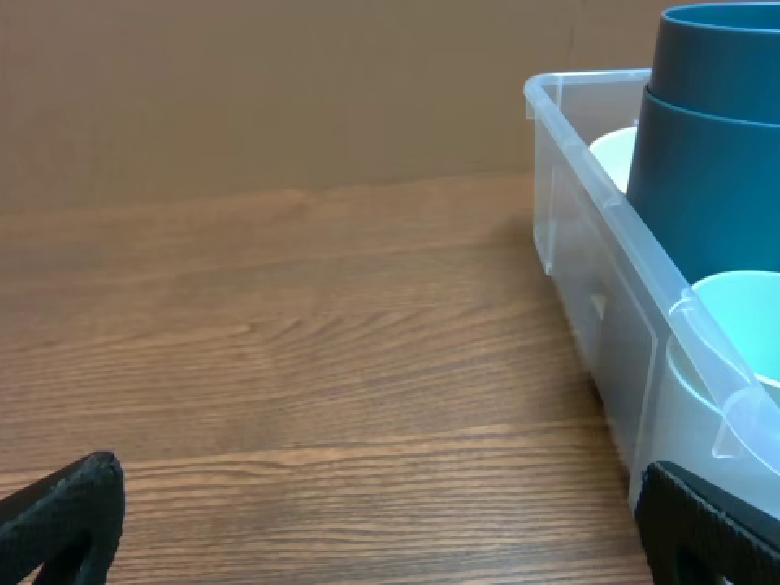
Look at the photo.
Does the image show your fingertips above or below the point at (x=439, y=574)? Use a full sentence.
In the image, the fingertips are above the point at (x=439, y=574).

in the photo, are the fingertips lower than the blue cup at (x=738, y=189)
Yes.

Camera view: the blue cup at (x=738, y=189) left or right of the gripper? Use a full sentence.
The lateral correction needed for the blue cup at (x=738, y=189) is to the right.

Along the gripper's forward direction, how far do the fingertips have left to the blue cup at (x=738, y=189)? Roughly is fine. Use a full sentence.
The fingertips would come level with the blue cup at (x=738, y=189) after a forward move of 13 centimeters.

